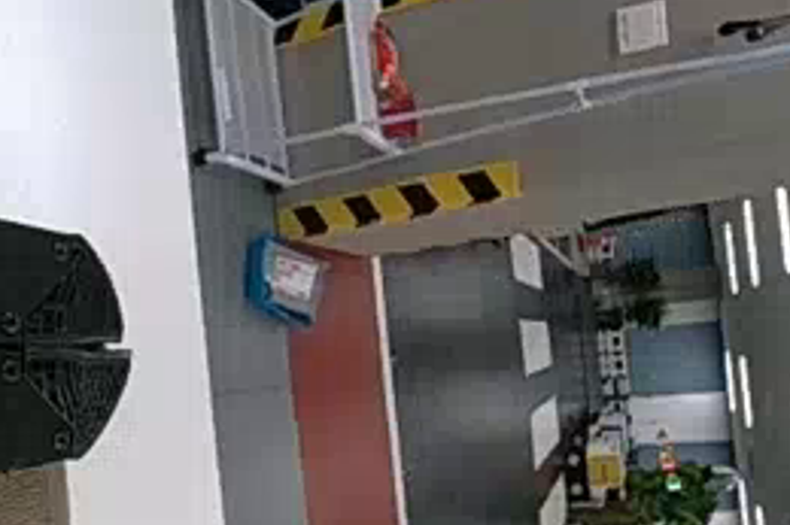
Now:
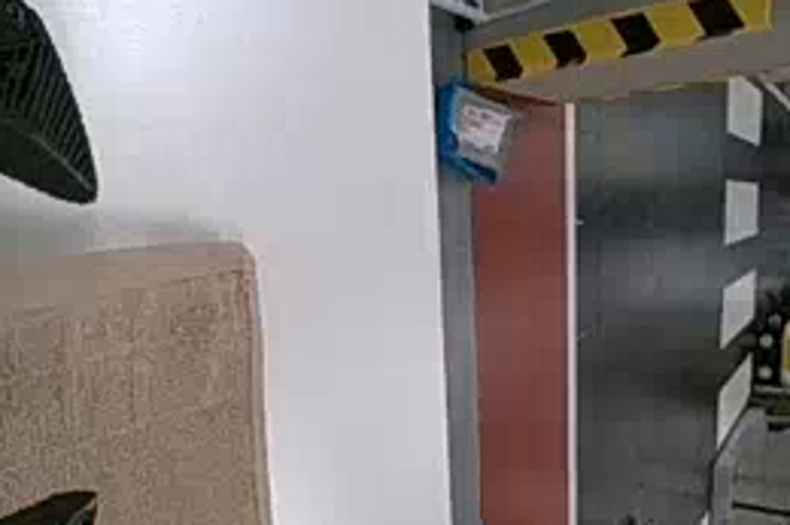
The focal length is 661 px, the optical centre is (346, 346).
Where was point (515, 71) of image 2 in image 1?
[321, 228]
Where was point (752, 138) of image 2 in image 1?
[535, 283]
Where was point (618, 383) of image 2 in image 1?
[446, 511]
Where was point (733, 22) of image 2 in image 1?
[493, 192]
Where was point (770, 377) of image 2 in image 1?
[581, 493]
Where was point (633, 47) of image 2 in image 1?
[418, 210]
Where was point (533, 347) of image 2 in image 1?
[361, 481]
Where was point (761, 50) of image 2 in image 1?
[517, 213]
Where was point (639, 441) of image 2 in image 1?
out of view
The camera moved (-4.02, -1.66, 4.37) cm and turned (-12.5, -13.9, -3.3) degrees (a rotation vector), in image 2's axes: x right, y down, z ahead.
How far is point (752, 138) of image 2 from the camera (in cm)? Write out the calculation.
Same point in image 1: (535, 283)
Lens distortion: small
Without the rotation = (535, 283) rotated by (12.5, 13.9, 3.3) degrees = (749, 133)
Shift in y = 133 − 138 = -5 px, too small to triangulate
Depth ≈ 636.3 cm
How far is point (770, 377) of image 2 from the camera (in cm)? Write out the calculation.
Same point in image 1: (581, 493)
Lens distortion: small
Without the rotation = (581, 493) rotated by (12.5, 13.9, 3.3) degrees = (767, 374)
Shift in x = 767 − 770 = -3 px, too small to triangulate
Depth ≈ 741.4 cm
